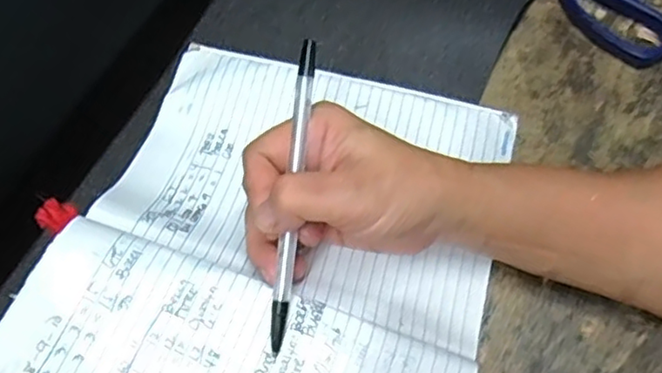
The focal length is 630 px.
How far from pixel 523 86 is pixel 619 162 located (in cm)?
6.8

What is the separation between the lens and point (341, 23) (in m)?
0.38

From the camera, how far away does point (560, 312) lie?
319mm

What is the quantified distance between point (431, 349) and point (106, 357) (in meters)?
0.14

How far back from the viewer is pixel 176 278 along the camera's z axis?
284mm

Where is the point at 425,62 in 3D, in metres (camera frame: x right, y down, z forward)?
(0.054, -0.071, 0.363)

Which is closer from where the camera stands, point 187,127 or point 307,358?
point 307,358

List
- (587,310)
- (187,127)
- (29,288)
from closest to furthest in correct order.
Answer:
1. (29,288)
2. (587,310)
3. (187,127)

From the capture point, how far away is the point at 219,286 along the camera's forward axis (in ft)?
0.95

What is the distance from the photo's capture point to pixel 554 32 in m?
0.39

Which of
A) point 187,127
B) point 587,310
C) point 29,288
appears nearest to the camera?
point 29,288

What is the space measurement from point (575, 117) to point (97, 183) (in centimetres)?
27.3

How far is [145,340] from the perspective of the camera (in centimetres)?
27.3

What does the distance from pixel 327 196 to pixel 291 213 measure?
0.02 meters

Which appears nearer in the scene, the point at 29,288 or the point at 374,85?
the point at 29,288

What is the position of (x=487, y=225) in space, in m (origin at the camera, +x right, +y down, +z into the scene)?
(0.072, 0.018, 0.291)

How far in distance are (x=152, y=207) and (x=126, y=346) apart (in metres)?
0.08

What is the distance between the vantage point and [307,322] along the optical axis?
0.950 ft

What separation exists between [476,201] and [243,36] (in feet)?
0.59

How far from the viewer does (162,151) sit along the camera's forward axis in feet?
1.14

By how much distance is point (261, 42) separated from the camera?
14.88 inches

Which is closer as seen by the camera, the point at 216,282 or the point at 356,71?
the point at 216,282

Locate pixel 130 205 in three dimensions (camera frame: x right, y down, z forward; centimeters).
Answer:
(-10.0, 0.9, 31.6)
